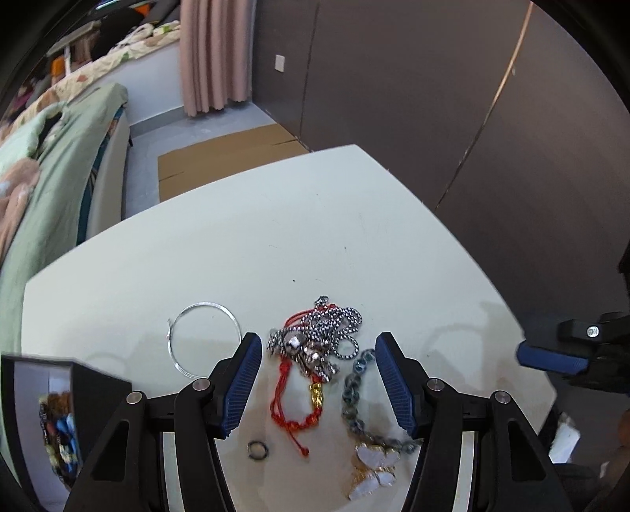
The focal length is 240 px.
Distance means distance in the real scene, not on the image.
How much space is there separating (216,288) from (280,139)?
3.703 feet

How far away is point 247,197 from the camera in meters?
0.203

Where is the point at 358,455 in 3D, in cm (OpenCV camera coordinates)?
(2.3, 10.0, 10.5)

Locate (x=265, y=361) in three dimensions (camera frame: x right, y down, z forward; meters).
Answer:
(-0.031, 0.053, 0.137)

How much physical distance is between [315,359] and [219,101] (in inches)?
61.86

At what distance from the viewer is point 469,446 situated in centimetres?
11.2

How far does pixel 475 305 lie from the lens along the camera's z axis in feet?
0.556

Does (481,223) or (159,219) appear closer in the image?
(159,219)

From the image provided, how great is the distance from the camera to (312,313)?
0.155 meters

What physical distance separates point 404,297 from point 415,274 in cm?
2.4

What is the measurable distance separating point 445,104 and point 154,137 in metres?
1.490

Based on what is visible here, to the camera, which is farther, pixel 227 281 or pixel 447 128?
pixel 447 128

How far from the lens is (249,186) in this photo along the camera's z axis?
0.691 feet

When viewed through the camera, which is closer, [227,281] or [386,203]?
[227,281]

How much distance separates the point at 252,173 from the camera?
0.728 ft

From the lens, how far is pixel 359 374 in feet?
0.453

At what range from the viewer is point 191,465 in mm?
41

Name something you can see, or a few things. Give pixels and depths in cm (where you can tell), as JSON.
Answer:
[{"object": "silver hoop", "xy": [204, 338]}, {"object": "grey-blue bead bracelet", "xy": [352, 398]}, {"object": "small ring", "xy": [257, 450]}, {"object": "white table", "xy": [275, 236], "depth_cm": 18.4}, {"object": "butterfly charm", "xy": [372, 473], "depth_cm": 10.3}, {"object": "silver chain", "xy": [326, 335]}]
